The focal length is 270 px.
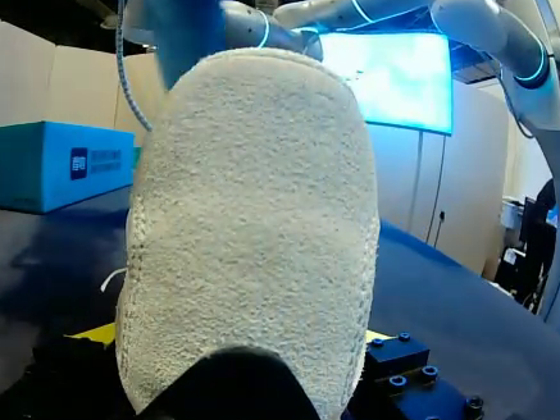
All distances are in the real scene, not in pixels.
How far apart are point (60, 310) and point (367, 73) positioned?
6.019 ft

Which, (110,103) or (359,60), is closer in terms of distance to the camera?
(359,60)

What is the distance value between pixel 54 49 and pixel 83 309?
2745 millimetres

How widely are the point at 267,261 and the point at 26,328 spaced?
156 mm

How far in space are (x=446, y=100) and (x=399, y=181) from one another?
0.91 meters

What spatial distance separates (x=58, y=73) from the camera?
1.59 metres

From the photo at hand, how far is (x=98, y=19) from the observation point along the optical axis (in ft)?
11.39

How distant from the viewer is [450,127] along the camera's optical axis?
50.71 inches

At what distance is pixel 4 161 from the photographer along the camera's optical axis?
25.0 centimetres

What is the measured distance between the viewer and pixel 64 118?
1.79 m

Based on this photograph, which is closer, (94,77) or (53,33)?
(94,77)

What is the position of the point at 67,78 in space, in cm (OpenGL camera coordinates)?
(-188.1, 126.7, -170.1)

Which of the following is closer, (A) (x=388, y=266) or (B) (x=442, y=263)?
(A) (x=388, y=266)

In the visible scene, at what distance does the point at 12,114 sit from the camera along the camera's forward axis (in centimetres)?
119.5

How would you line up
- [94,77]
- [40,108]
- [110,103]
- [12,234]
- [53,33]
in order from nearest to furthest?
[12,234] → [40,108] → [94,77] → [110,103] → [53,33]

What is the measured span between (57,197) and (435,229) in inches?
100.38

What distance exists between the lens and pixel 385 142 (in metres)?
2.05

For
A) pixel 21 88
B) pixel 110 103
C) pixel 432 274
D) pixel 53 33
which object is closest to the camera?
pixel 432 274

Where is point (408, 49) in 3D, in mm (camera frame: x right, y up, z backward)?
(842, 986, -1337)

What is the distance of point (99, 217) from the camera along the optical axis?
0.32 metres

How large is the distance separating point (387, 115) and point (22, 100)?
2.68 meters

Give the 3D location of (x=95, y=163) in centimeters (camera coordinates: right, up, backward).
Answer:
(-35.1, 9.6, -43.0)

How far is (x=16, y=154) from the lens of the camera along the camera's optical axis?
0.828ft
